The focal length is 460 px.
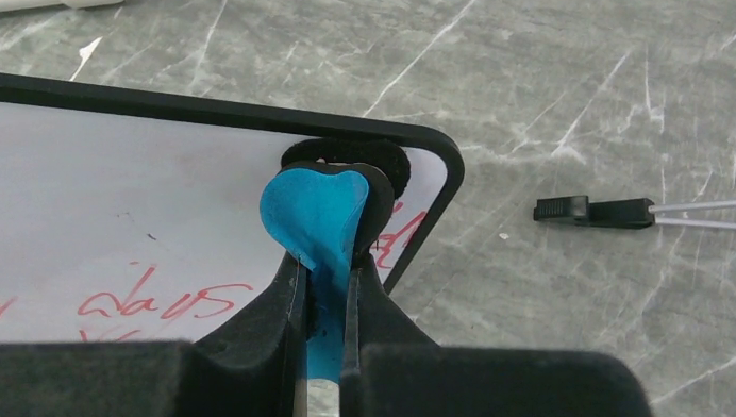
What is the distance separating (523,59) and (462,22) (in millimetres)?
53

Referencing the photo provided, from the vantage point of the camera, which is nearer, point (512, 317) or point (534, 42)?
point (512, 317)

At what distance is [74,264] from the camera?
16.6 cm

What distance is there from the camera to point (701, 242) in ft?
1.027

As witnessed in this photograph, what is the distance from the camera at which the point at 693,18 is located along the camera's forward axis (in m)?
0.345

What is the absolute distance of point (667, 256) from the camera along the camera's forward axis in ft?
1.021

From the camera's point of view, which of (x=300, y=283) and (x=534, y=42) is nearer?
(x=300, y=283)

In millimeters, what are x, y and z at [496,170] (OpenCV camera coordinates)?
(89, -26, 323)

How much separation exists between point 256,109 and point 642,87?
31.5 centimetres

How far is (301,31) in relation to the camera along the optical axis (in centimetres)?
34.4

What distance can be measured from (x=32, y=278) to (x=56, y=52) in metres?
0.252

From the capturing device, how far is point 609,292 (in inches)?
12.07

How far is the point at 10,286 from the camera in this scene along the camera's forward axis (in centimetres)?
17.2

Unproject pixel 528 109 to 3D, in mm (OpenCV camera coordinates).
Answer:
(114, -71, 331)

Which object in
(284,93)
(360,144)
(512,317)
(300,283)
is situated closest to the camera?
(300,283)

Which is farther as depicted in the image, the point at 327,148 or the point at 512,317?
the point at 512,317

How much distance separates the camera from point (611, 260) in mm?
311

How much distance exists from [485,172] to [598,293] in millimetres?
107

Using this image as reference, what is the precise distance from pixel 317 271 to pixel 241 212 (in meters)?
0.048

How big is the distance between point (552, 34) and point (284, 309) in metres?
0.328

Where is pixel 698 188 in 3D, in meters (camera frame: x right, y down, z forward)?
(0.226, -0.014, 0.320)

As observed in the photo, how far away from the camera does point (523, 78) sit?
1.103 feet

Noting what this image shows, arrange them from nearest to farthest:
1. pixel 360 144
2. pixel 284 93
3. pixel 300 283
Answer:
pixel 300 283, pixel 360 144, pixel 284 93
